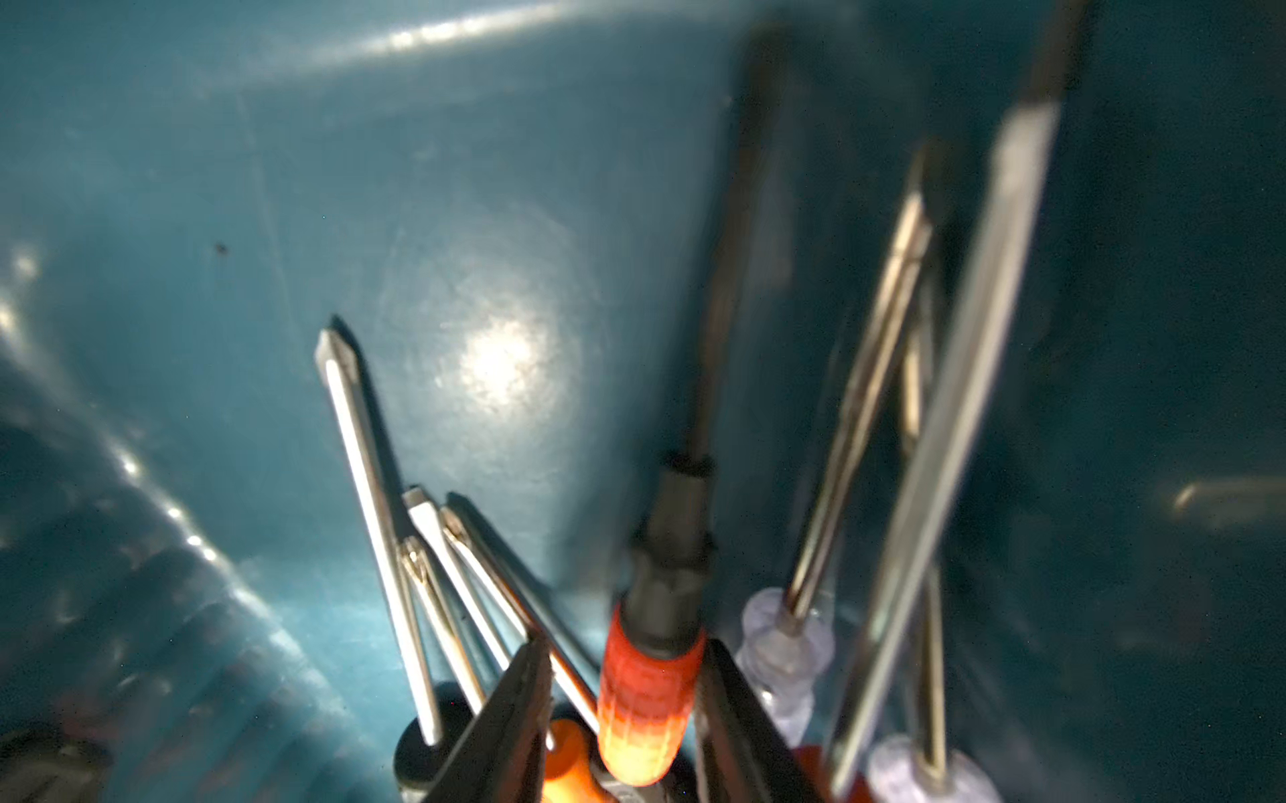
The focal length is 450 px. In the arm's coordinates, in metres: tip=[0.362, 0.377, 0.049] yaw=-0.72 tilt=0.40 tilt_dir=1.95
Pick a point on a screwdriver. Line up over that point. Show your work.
Screwdriver: pixel (654, 654)
Going straight down, the gripper lands at: (628, 663)
Offset right in the image ≈ 0.008 m
Offset up in the image ≈ 0.011 m
Image right, in the arm's axes = (cos(yaw), sin(yaw)) = (cos(-0.72), sin(-0.72)) = (0.752, -0.659)
Image up, in the arm's axes = (-sin(yaw), cos(yaw)) = (0.659, 0.752)
Move = offset right × image right + offset up × image up = 0.008 × (0.752, -0.659) + 0.011 × (0.659, 0.752) = (0.013, 0.003) m
Target = tip + move = (0.362, 0.377) + (0.013, 0.003) = (0.375, 0.380) m
Distance to move = √(0.013² + 0.003²) = 0.013 m
Lined up before the move (within 0.02 m)? 0.013 < 0.02, so yes
